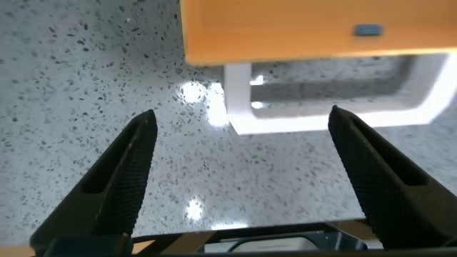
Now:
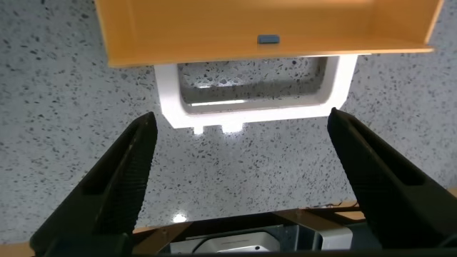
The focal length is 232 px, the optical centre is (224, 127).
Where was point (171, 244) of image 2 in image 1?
[205, 245]
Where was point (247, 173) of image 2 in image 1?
[302, 181]
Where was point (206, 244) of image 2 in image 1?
[240, 247]
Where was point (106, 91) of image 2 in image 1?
[157, 87]
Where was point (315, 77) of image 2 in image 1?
[397, 76]
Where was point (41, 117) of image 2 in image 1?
[85, 115]
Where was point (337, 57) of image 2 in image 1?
[445, 54]
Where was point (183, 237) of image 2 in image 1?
[217, 239]
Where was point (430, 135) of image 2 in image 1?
out of view
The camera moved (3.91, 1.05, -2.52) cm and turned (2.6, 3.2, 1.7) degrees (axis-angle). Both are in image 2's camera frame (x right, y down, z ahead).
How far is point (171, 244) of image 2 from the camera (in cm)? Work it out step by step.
Same point in image 1: (205, 245)
Lens distortion: small
Corrected for the turn = (205, 245) rotated by (-2.6, -3.2, -1.7) degrees = (195, 260)
Disparity in x = 195 − 171 = 24 px
Pixels from centre = 195 − 224 = -29 px
Depth = (focal length × move right − pixels from centre × move ahead) / disparity = (232 × 3.91 − (-29) × (-2.52)) / 24 = (907.12 − 73.08) / 24 = 834.04 / 24 = 34.8 cm
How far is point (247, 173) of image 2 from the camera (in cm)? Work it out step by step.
Same point in image 1: (302, 181)
Lens distortion: small
Corrected for the turn = (302, 181) rotated by (-2.6, -3.2, -1.7) degrees = (290, 189)
Disparity in x = 290 − 247 = 43 px
Pixels from centre = 290 − 224 = 66 px
Depth = (focal length × move right − pixels from centre × move ahead) / disparity = (232 × 3.91 − 66 × (-2.52)) / 43 = (907.12 − (-166.32)) / 43 = 1073.44 / 43 = 25.0 cm
